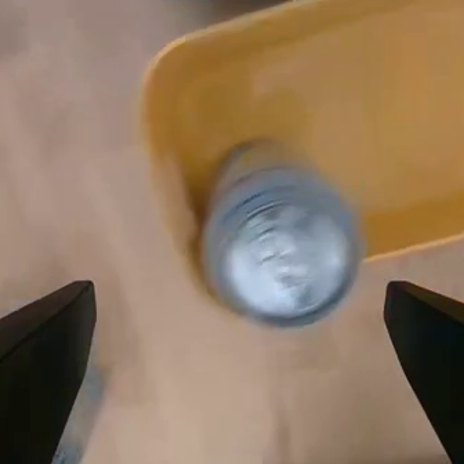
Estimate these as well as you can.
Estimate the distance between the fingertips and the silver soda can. 0.064 m
